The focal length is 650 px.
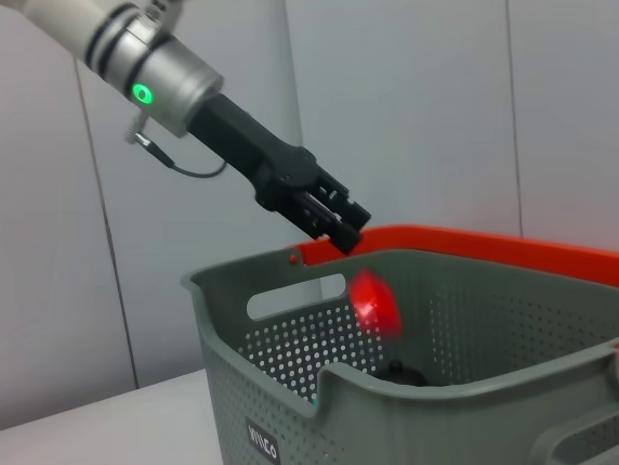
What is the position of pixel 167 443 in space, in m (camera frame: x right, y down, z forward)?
(-0.146, 0.217, 0.677)

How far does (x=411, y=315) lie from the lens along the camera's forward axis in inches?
25.88

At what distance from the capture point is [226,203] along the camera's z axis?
0.839 m

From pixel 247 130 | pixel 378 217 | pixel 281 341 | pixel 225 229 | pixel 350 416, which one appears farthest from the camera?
pixel 225 229

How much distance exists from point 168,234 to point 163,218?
0.021 metres

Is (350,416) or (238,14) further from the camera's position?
(238,14)

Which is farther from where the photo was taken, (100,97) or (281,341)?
(100,97)

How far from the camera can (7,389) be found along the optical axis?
78.7 centimetres

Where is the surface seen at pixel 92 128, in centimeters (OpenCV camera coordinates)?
(-25.2, -12.1, 76.4)

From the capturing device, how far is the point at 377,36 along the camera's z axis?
66.7cm

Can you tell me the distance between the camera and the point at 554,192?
1.704 ft

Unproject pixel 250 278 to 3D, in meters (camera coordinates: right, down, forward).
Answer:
(-0.054, 0.042, 0.602)

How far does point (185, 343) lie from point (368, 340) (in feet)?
0.974

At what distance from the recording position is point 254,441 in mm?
462

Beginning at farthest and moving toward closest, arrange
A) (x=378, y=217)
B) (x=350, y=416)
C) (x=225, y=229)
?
(x=225, y=229) → (x=378, y=217) → (x=350, y=416)

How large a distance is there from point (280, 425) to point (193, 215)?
459 millimetres

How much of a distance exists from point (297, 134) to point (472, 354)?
0.384 meters

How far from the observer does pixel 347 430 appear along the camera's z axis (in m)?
0.335

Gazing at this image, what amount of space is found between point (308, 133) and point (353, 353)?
0.978 ft

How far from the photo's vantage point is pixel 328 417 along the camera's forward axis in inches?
13.68

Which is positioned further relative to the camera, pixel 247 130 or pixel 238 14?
pixel 238 14

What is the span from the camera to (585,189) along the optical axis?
49.2cm

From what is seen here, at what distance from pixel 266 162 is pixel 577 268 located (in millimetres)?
240
